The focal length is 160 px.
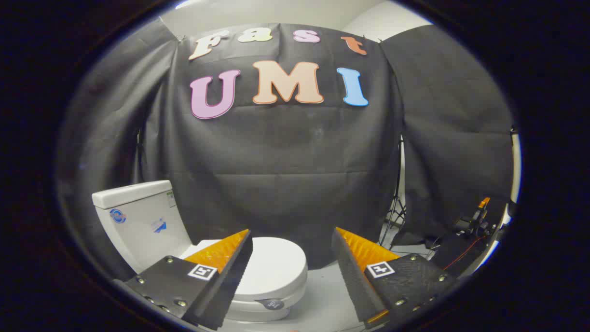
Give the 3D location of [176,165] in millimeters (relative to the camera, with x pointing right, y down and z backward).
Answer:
(-648, -13, -694)

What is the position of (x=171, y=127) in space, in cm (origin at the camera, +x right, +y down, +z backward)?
(-71.6, -26.6, -68.4)

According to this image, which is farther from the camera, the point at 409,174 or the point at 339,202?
the point at 409,174

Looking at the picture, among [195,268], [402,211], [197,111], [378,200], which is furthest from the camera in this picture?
[402,211]

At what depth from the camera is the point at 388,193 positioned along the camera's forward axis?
867 mm

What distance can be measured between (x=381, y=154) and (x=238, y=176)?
776 millimetres

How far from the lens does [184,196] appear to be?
0.700 meters

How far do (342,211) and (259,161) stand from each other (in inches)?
20.06

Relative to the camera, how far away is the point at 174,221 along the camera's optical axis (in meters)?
0.442

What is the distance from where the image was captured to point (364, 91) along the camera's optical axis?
2.603ft

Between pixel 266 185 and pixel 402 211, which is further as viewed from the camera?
pixel 402 211

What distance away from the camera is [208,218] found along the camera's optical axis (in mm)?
716

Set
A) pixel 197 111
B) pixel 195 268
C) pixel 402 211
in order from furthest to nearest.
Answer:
1. pixel 402 211
2. pixel 197 111
3. pixel 195 268

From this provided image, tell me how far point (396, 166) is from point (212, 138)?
3.579ft

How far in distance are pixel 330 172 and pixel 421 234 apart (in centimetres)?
95.1

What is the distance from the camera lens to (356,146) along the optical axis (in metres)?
0.772

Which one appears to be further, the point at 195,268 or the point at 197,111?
the point at 197,111

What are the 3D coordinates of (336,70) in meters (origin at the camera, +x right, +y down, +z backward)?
(0.249, -0.663, -0.768)

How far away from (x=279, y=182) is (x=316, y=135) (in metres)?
0.314

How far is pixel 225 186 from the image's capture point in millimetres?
717

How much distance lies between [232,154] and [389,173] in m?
0.894

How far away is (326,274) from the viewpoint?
685mm

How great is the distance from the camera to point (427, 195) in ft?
2.611
